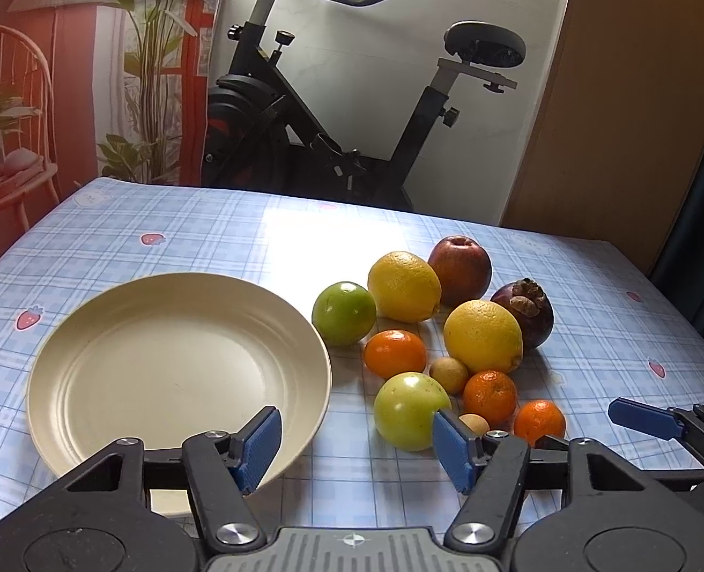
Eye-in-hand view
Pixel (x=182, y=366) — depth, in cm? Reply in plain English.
The z-distance from the camera to pixel (x=182, y=366) is 22.8 centimetres.
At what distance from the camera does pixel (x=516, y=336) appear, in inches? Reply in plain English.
Measured from the camera, pixel (x=516, y=336) is 9.8 inches away.
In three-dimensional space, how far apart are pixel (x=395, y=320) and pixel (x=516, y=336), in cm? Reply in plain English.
The distance separating pixel (x=395, y=320) and pixel (x=516, y=336) is roughly 9.0 centimetres.
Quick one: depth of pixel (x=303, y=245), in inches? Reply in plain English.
Pixel (x=303, y=245) lies at roughly 15.1 inches from the camera.
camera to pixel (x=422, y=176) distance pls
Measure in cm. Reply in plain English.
Along the camera's viewing axis, pixel (x=422, y=176) is 114.5 centimetres out.
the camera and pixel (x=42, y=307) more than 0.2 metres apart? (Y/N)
Y
